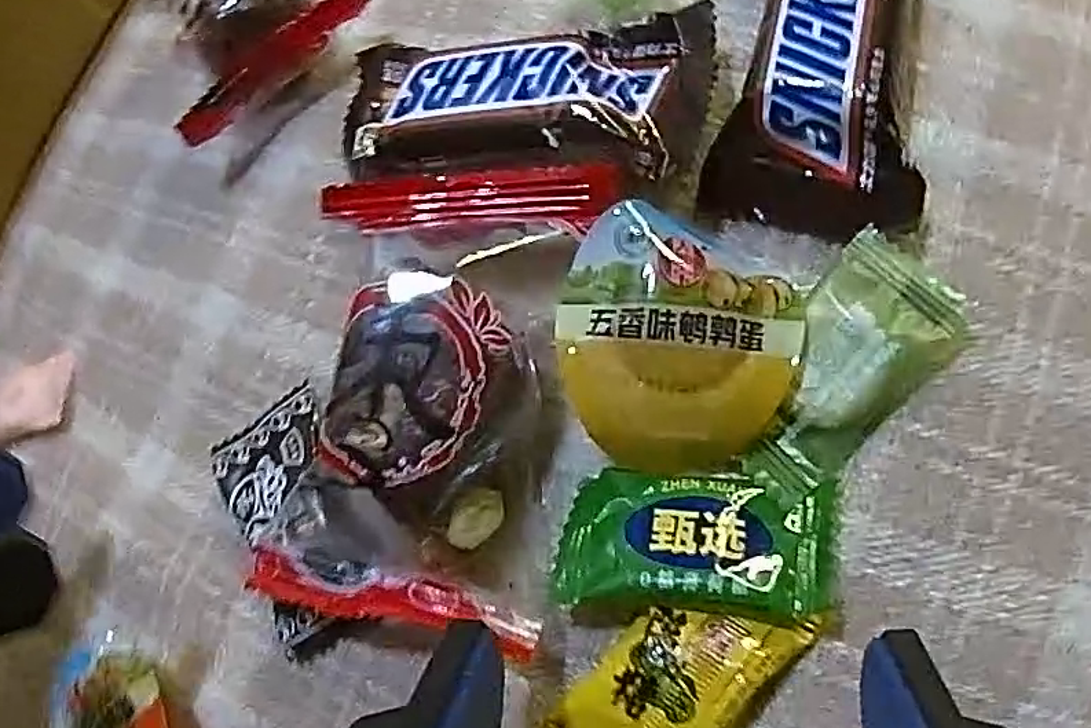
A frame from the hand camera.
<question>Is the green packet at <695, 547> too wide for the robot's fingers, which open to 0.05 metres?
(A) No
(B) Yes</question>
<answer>(A) No</answer>
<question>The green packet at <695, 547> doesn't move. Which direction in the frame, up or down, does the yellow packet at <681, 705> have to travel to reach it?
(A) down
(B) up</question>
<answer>(B) up</answer>
